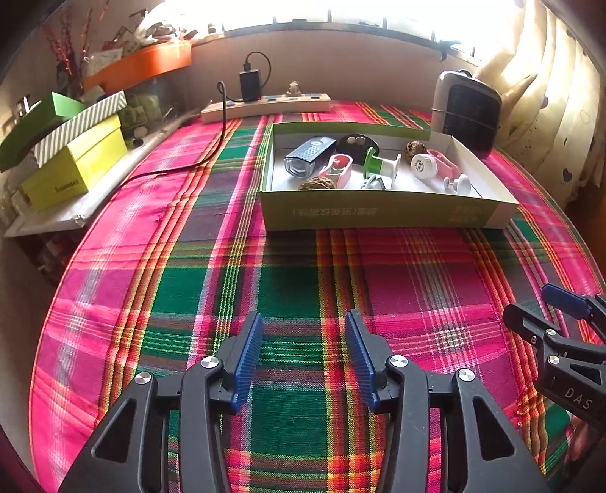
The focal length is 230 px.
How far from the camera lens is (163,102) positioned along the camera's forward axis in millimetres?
389

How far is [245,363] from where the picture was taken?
0.081 meters

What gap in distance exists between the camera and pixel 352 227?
0.172 m

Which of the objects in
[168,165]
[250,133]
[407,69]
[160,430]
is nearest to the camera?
[160,430]

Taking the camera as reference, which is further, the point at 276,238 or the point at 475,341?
the point at 276,238

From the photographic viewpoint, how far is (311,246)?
0.162 meters

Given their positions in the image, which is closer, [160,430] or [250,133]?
[160,430]

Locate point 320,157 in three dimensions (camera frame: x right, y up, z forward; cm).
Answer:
(1.7, 9.8, 21.2)

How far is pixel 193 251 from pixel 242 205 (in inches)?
2.32

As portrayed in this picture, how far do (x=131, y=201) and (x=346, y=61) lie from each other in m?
0.562

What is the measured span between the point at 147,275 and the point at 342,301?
0.142m

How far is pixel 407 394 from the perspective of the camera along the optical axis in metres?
0.059

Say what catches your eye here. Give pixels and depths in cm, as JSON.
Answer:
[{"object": "dark bike light", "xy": [309, 156], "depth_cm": 20.0}, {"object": "power strip", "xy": [265, 106], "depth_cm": 36.8}]

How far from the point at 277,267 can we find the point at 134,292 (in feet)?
0.360

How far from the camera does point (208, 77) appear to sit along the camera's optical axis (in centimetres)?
44.6

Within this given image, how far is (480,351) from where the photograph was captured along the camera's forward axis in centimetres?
10.6

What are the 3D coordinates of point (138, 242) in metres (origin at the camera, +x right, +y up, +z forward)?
(-0.146, 0.014, 0.170)

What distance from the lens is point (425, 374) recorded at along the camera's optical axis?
67mm
